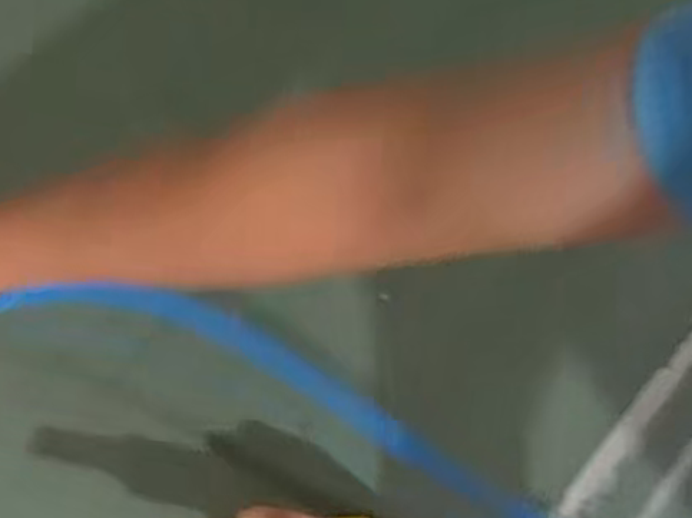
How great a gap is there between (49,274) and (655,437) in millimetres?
389

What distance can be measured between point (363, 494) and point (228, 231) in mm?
220

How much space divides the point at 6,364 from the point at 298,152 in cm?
25.3

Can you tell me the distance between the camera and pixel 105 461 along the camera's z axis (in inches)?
21.81

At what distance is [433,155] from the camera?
383 mm

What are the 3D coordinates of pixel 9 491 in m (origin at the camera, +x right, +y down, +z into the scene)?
(-0.206, 0.143, 0.543)

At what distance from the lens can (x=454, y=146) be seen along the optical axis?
380 millimetres

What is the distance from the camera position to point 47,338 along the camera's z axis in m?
0.537

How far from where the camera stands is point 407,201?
0.396 meters

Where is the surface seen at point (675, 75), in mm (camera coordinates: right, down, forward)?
(108, -60, 333)

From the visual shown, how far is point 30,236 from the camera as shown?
44.8 cm

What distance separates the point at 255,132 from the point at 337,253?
2.53 inches

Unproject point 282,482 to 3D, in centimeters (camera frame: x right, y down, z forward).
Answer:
(-4.0, 14.0, 56.7)

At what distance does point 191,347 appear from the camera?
0.547 meters

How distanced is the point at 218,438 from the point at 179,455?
0.086 feet

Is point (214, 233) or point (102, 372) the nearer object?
point (214, 233)

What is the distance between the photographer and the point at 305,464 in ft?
1.860

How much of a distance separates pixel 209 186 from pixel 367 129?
0.078 m

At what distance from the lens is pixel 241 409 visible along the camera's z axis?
0.564m
